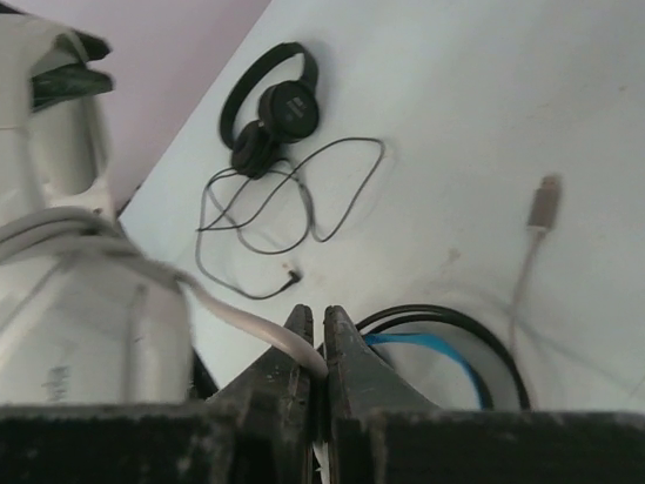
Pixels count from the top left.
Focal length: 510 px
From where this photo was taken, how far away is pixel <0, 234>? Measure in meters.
0.140 meters

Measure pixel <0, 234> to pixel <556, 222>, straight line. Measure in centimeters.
37.9 centimeters

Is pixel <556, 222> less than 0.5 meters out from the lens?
Yes

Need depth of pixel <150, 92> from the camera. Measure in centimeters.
80.5 centimeters

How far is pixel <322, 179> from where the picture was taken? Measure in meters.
0.567 meters

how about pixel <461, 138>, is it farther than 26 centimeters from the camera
Yes

